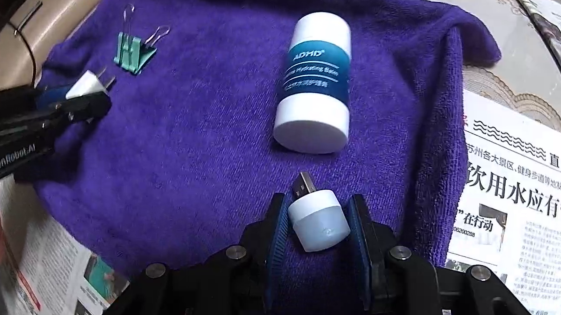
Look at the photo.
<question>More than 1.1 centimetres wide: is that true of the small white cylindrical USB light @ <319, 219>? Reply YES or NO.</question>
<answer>YES.</answer>
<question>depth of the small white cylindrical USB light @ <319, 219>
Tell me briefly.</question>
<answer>10.5 centimetres, roughly.</answer>
